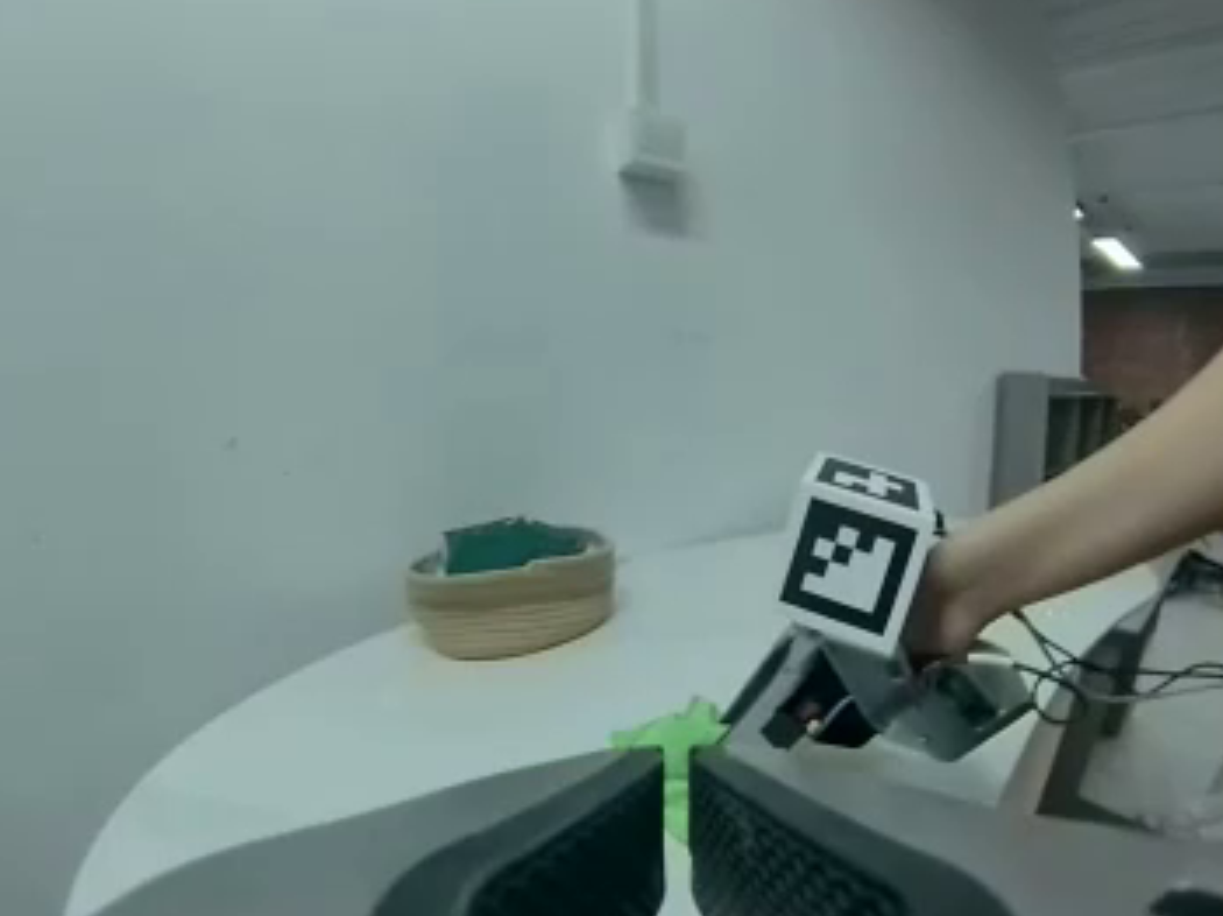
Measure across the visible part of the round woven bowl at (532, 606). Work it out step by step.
Physical size: about 20.4 cm
Edge pixels: (412, 613), (613, 585)
Apparent size = sqrt((613 - 412)^2 + (613 - 585)^2) = 203 px
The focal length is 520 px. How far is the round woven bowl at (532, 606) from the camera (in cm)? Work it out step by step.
Distance from the camera = focal length * physical size / apparent size = 520 * 20.4 / 203 = 52.3 cm
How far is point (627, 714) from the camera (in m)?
0.396
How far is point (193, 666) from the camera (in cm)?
46.1
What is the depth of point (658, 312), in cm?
73.0
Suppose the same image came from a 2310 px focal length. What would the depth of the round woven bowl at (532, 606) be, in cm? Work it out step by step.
Distance from the camera = focal length * physical size / apparent size = 2310 * 20.4 / 203 = 232.1 cm
